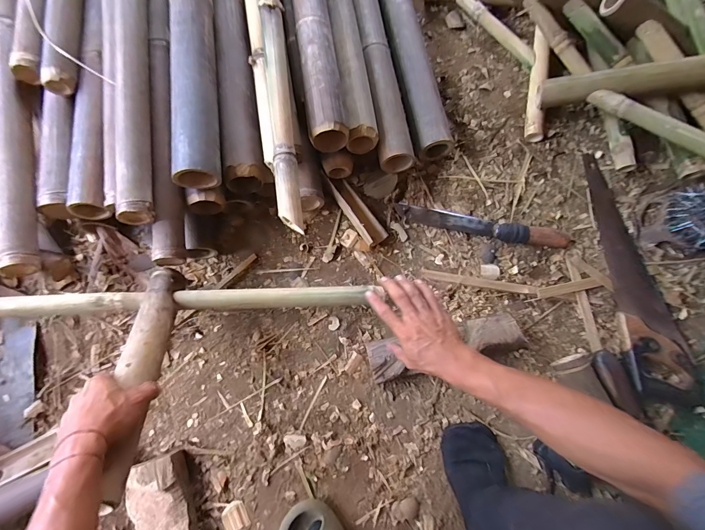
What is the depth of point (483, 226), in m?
0.701
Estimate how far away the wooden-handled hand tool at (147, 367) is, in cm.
49.3
